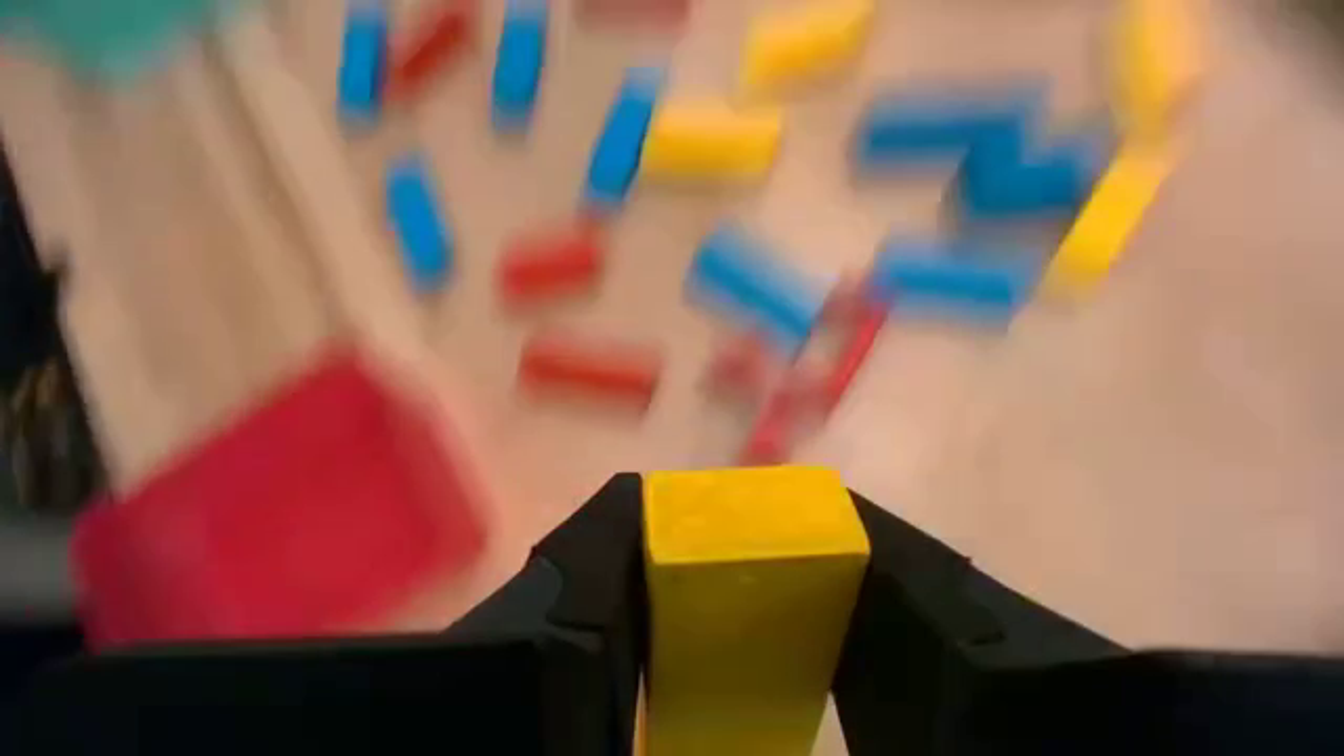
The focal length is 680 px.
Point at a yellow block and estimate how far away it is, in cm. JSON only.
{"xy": [750, 565], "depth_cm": 7.3}
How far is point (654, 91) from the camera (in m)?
0.414
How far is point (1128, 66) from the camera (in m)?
0.363
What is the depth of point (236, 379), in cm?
43.1
